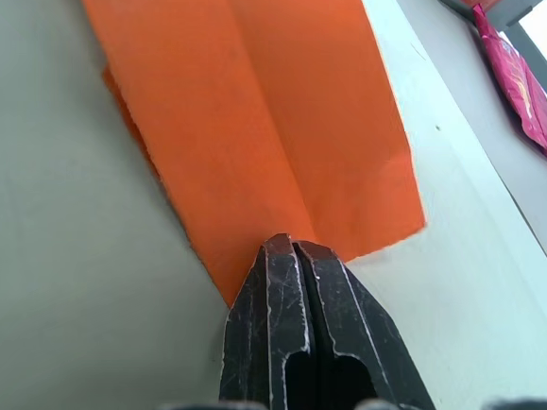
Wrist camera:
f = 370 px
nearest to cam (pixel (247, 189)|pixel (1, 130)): Pixel (1, 130).
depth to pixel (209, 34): 108mm.
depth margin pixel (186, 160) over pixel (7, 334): 32mm.
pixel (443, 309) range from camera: 139mm.
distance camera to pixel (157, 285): 86mm.
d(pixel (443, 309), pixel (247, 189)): 90mm.
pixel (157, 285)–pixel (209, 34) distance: 73mm.
